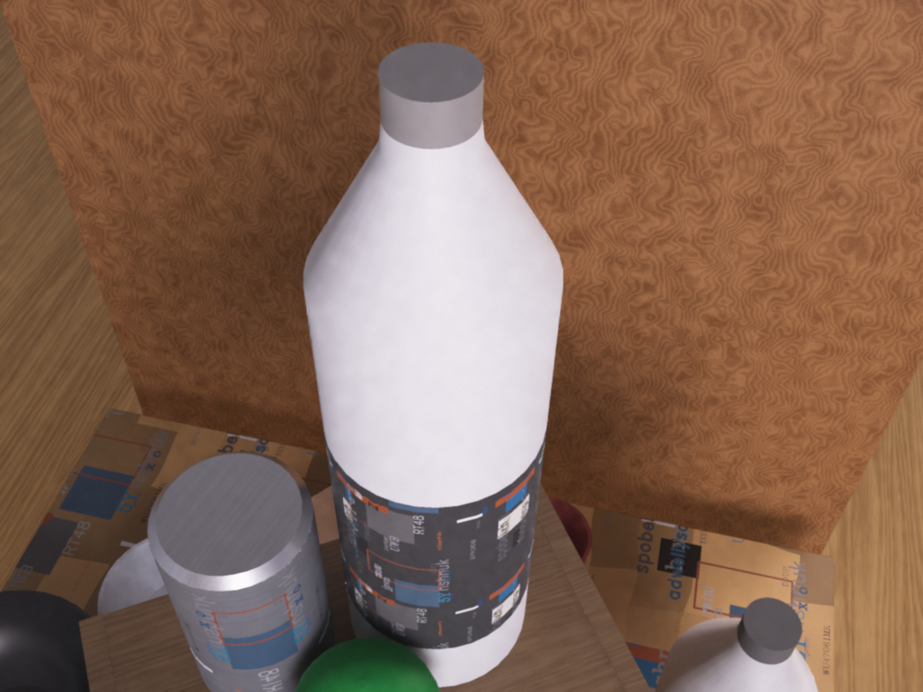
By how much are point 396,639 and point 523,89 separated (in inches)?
15.66

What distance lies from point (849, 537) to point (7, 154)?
2077 millimetres

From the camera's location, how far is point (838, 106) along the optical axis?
26.18 inches

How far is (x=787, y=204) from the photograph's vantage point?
729 millimetres

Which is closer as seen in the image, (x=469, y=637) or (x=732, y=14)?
(x=469, y=637)

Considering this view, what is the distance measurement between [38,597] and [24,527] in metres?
1.11

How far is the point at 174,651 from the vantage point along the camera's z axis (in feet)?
1.67

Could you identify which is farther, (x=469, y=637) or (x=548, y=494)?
(x=548, y=494)

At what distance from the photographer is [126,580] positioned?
2.866 ft

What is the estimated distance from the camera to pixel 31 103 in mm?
2671

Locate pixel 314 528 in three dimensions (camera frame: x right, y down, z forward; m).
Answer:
(-0.060, 0.075, 0.429)

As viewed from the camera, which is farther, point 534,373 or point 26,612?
point 26,612

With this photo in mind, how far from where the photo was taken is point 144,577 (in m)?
0.88

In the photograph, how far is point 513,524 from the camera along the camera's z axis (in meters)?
0.41

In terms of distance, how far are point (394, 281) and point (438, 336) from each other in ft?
0.07

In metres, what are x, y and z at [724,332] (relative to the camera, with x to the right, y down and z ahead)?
(0.210, -0.011, 0.833)

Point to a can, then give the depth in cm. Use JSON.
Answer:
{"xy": [244, 570], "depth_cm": 40.1}

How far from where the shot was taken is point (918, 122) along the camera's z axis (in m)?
0.66
